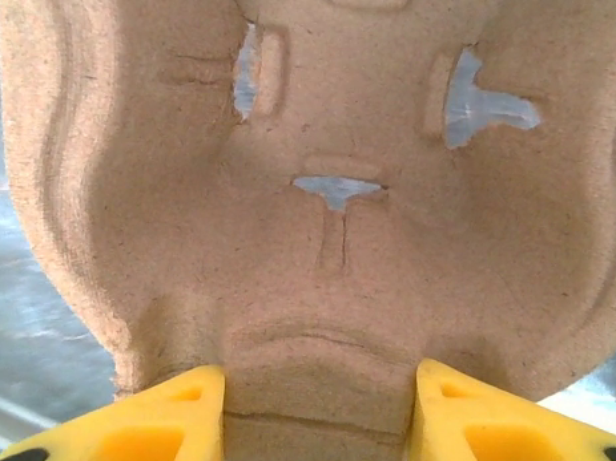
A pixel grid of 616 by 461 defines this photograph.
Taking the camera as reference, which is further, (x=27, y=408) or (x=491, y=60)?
(x=27, y=408)

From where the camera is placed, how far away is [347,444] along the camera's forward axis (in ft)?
0.290

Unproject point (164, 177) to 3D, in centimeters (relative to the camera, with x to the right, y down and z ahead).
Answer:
(-2.6, -1.0, 9.6)

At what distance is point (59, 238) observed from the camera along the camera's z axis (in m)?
0.082

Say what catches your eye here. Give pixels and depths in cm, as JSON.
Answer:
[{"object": "pulp cup carrier", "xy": [343, 146], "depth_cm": 11.6}]

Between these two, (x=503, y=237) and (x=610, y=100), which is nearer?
(x=610, y=100)

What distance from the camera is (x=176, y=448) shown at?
0.226 feet

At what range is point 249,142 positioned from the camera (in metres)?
0.116

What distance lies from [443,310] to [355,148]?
0.042m

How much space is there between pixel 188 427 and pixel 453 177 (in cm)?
7.5

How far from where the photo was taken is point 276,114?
0.115 m

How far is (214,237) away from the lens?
101 mm

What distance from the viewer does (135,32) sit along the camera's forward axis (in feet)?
0.259

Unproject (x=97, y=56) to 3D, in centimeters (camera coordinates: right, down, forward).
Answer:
(-3.1, -2.6, 7.5)

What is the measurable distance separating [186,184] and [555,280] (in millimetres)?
69

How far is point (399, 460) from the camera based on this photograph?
0.089 meters

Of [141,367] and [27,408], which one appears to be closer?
[141,367]

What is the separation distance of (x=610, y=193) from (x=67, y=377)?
0.278 metres
